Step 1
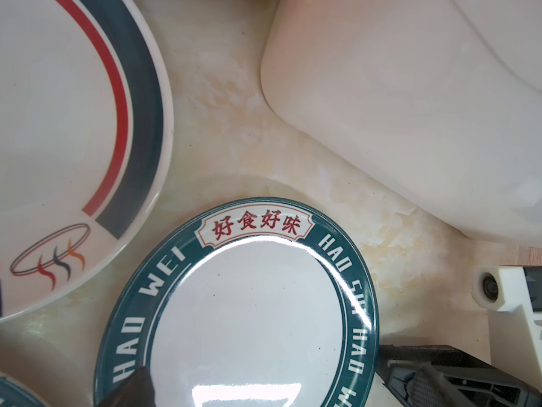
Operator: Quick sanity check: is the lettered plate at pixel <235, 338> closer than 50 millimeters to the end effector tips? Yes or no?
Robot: no
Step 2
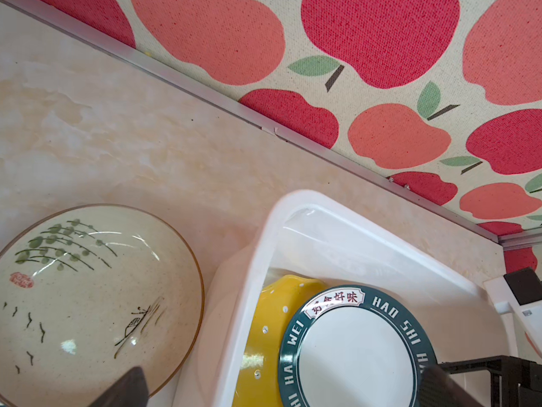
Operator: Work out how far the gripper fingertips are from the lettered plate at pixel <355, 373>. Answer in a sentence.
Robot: From the end effector fingertips to the lettered plate at pixel <355, 373> it is 233 millimeters.
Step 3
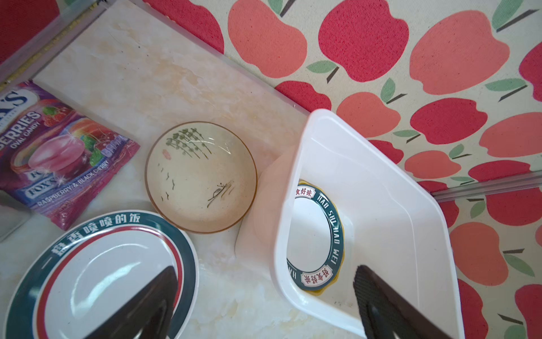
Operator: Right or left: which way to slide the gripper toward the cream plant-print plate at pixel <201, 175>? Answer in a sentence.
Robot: The side of the gripper that the cream plant-print plate at pixel <201, 175> is on is the left.
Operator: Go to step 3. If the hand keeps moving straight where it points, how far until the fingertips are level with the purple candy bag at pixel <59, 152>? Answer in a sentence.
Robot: Counting only the direction the gripper points, the purple candy bag at pixel <59, 152> is ahead of the jaw tips by 148 millimeters.
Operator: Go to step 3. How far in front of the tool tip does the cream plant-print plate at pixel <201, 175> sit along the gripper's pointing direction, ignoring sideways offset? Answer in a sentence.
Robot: The fingertips would draw level with the cream plant-print plate at pixel <201, 175> after a forward move of 224 millimeters.
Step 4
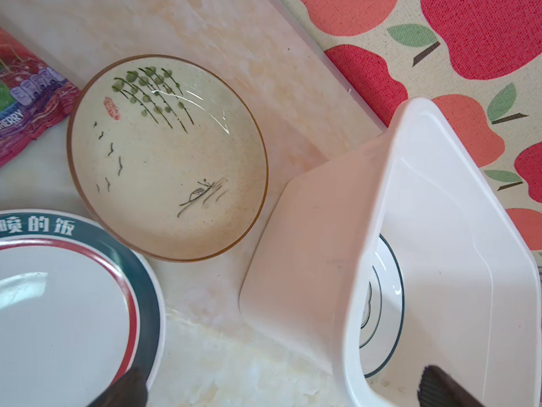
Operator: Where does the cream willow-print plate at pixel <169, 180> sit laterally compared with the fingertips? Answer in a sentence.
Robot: The side offset from the fingertips to the cream willow-print plate at pixel <169, 180> works out to 112 millimeters left.
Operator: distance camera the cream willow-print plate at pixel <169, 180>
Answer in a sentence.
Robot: The camera is separated from the cream willow-print plate at pixel <169, 180> by 277 millimeters.
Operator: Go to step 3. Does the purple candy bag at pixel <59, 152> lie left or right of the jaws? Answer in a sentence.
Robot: The purple candy bag at pixel <59, 152> lies to the gripper's left.
